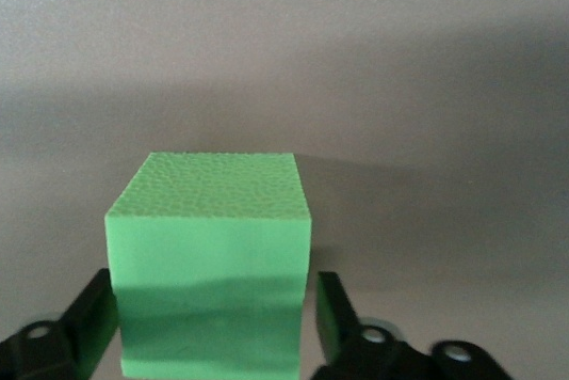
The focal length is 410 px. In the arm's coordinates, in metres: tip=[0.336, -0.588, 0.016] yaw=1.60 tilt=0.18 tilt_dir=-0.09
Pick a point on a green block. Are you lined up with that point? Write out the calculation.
Green block: pixel (209, 255)
Going straight down, the gripper lands at: (218, 298)
Gap right in the image ≈ 0.001 m
Gap up in the image ≈ 0.037 m
Image right, in the arm's axes = (cos(yaw), sin(yaw)) = (cos(1.60), sin(1.60)) = (-0.029, 1.000)
Image up, in the arm's axes = (-sin(yaw), cos(yaw)) = (-1.000, -0.029)
Move = gap right * image right + gap up * image up = 0.001 * (-0.029, 1.000) + 0.037 * (-1.000, -0.029) = (-0.037, 0.000) m
Target = tip + move = (0.336, -0.588) + (-0.037, 0.000) = (0.299, -0.588) m
Distance to move = sqrt((-0.037)^2 + 0.000^2) = 0.037 m
Lined up (within 0.02 m)? 0.037 >= 0.02, so no
